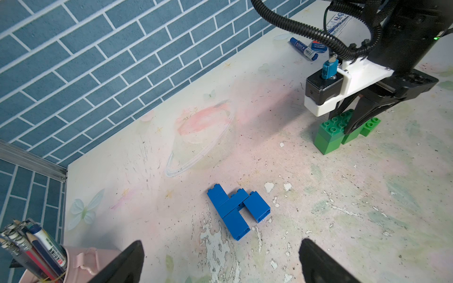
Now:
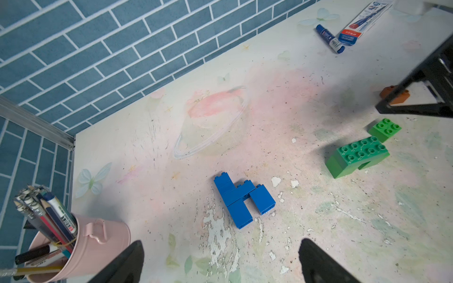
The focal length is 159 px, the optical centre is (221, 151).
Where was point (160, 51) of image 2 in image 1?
[147, 76]
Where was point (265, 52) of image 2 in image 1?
[246, 67]
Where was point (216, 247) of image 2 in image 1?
[216, 263]
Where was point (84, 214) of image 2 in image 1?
[76, 245]
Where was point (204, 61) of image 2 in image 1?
[190, 82]
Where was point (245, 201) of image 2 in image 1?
[241, 211]
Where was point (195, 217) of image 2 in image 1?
[191, 235]
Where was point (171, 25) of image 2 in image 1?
[155, 53]
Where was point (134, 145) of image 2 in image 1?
[126, 169]
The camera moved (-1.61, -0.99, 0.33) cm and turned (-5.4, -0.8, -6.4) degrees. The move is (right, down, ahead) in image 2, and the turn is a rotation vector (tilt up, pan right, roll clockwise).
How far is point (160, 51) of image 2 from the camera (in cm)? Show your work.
Same point in image 1: (147, 76)
Lens distortion: small, but non-square pixels can throw off triangulation
Depth ≈ 48.8 cm
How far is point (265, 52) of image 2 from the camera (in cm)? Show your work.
Same point in image 1: (246, 67)
Lens distortion: small, but non-square pixels can throw off triangulation
Depth ≈ 50.2 cm
